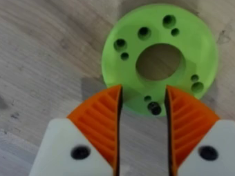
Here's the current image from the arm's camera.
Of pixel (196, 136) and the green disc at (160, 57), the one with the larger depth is the green disc at (160, 57).
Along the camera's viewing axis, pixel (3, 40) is 20.6 cm out.
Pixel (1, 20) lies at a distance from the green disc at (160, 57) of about 12.7 cm.
